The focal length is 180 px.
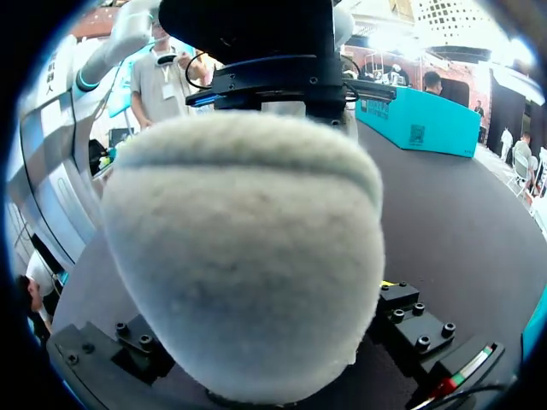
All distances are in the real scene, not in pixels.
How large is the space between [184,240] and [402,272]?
15.1 cm

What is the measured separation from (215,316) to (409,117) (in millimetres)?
424

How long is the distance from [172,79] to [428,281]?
139.1cm

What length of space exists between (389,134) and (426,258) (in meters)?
0.35

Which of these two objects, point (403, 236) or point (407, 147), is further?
point (407, 147)

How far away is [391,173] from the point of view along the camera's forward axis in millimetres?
241

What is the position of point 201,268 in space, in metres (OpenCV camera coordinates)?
(-0.019, 0.013, 0.035)

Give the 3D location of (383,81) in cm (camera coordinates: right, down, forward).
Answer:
(249.4, -329.7, 322.3)

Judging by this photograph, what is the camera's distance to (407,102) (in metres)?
0.25

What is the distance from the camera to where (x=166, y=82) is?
71.7 cm

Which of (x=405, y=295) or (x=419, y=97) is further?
(x=419, y=97)

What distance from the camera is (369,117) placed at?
455 millimetres

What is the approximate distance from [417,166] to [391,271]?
243 millimetres

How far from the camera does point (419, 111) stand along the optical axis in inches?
10.11

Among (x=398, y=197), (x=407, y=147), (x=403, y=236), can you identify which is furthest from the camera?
(x=407, y=147)

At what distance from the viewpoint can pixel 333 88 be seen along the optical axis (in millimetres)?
83

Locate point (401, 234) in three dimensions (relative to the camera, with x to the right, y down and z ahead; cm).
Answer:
(11.4, 2.4, 15.0)

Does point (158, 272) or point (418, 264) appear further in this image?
point (418, 264)

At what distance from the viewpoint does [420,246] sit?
0.440ft

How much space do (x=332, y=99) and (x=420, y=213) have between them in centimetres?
16.7

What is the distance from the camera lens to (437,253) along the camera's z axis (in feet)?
0.40

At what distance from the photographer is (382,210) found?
0.18 m

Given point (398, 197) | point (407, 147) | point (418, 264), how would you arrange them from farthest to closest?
1. point (407, 147)
2. point (398, 197)
3. point (418, 264)
